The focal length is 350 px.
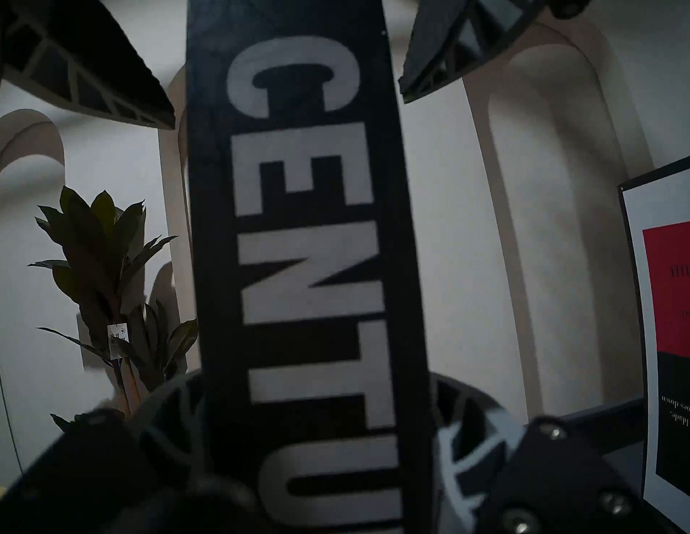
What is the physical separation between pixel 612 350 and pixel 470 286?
819mm

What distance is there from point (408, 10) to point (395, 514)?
1.79 meters

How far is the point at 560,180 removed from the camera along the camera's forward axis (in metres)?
1.54

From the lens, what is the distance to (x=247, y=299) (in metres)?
0.07

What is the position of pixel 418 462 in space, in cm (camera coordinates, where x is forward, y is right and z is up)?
(7.3, 1.6, -4.2)

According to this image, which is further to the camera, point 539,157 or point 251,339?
point 539,157

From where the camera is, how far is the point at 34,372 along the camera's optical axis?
1538 millimetres

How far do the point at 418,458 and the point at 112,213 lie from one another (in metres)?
1.33

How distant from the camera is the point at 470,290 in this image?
1332mm

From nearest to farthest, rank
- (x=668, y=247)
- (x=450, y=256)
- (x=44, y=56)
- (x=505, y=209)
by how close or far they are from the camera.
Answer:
(x=44, y=56) < (x=668, y=247) < (x=450, y=256) < (x=505, y=209)

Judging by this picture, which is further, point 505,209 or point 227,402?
point 505,209

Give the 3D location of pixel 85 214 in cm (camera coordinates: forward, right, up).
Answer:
(105.7, -86.3, 17.5)

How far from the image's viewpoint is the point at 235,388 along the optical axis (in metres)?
0.07

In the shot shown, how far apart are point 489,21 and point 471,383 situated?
140.4 cm

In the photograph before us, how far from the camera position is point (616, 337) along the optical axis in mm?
1492

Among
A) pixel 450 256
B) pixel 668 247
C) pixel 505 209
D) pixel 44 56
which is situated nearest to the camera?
pixel 44 56

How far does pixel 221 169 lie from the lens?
72 millimetres

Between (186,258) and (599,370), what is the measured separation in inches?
75.49

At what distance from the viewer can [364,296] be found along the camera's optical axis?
73 mm

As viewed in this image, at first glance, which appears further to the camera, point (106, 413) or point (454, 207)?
point (454, 207)

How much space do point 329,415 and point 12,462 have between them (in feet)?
8.32

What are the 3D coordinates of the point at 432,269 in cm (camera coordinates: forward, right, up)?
(134.0, 33.3, -1.2)

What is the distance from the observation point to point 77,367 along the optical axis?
1530 mm
